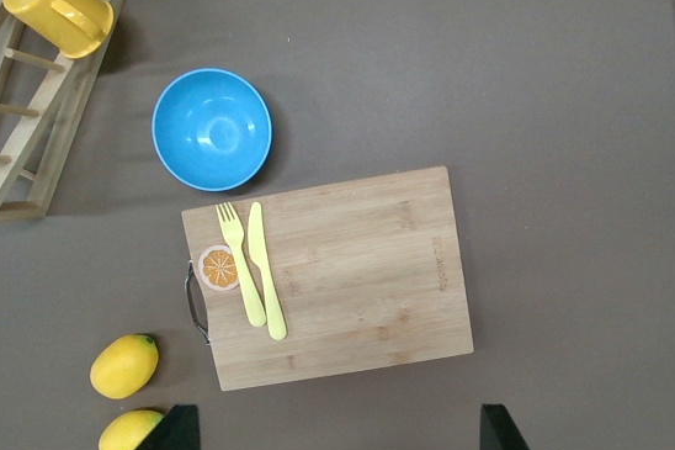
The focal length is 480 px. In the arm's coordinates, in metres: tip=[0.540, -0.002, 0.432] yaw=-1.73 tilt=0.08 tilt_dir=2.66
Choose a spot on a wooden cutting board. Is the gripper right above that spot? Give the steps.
Wooden cutting board: pixel (365, 250)
Spot straight below the gripper: (371, 229)
Error right in the picture ≈ -0.008 m
Error up in the picture ≈ -0.026 m
Picture right, in the arm's axes = (cos(yaw), sin(yaw)) = (cos(-1.73), sin(-1.73)) = (-0.159, -0.987)
Picture up, in the arm's axes = (-sin(yaw), cos(yaw)) = (0.987, -0.159)
Move = error right × picture right + error up × picture up = -0.008 × (-0.159, -0.987) + (-0.026) × (0.987, -0.159) = (-0.024, 0.012) m
Target = tip + move = (0.540, -0.002) + (-0.024, 0.012) = (0.516, 0.010) m
Distance to move = √((-0.024)² + 0.012²) = 0.027 m
Lined up (within 0.02 m)? 0.027 ≥ 0.02, so no
